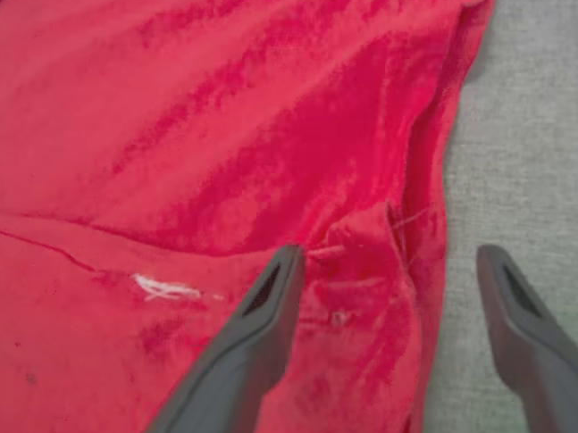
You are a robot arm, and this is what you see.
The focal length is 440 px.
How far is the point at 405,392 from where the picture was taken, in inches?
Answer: It's roughly 4.1in from the lens.
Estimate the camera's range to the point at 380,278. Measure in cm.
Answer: The point at 380,278 sits about 11.8cm away.
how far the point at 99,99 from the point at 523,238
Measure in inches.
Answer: approx 6.4in
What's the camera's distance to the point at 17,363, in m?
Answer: 0.152m, roughly.
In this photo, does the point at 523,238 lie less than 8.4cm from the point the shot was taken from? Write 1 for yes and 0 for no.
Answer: 0
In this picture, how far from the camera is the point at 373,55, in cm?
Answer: Estimated at 13.6cm.
